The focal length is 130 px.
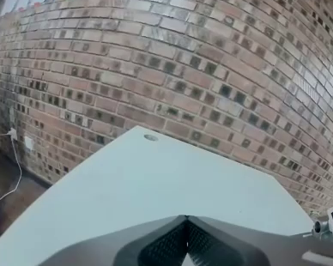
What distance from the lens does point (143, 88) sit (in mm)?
572

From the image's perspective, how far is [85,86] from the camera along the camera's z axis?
1.966 feet

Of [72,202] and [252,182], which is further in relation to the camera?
[252,182]

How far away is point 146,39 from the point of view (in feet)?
1.691

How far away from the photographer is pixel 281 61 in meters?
0.446

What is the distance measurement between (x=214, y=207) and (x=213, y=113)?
1.385ft

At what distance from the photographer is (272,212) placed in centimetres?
26.3

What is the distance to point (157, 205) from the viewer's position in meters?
0.211

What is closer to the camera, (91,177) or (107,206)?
(107,206)

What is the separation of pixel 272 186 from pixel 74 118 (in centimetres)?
106.1

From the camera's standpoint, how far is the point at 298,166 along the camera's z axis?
21.76 inches

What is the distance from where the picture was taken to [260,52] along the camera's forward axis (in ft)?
1.502

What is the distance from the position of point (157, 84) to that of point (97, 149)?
464mm

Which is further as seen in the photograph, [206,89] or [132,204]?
[206,89]

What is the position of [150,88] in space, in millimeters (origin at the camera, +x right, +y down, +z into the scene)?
(-72, -199, 568)

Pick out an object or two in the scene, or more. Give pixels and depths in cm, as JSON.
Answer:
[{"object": "brick wall", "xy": [193, 36], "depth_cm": 48.8}]

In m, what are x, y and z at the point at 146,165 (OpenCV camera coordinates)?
(-0.053, 0.082, 0.327)

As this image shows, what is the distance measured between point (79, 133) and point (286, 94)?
3.641 ft
